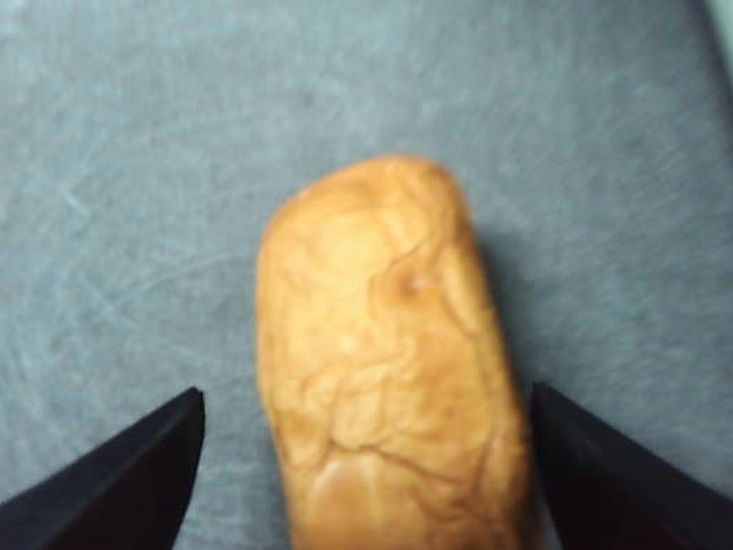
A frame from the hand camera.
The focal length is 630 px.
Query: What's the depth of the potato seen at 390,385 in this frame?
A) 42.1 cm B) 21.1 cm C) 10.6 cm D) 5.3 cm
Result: C
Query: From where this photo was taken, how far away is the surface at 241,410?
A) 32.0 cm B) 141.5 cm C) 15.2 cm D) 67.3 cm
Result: C
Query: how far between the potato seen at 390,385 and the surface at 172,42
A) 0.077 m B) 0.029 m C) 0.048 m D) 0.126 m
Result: D
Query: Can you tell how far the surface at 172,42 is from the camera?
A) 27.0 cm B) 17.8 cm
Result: B
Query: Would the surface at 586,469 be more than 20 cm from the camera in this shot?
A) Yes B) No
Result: B
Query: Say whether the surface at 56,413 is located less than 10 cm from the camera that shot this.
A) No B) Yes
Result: A
